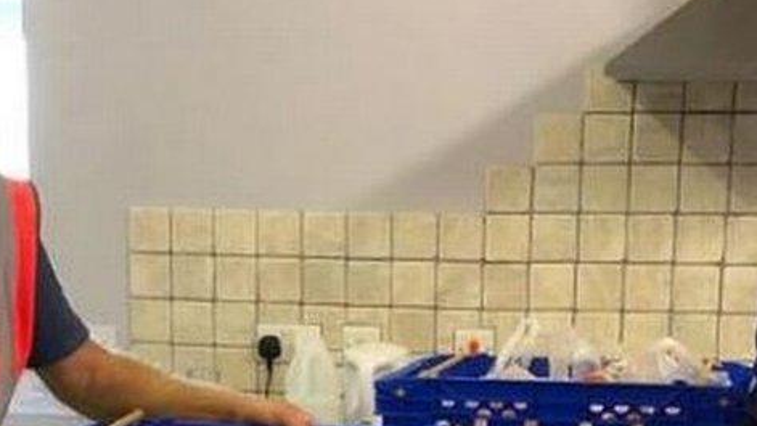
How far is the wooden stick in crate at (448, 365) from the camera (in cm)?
211.5
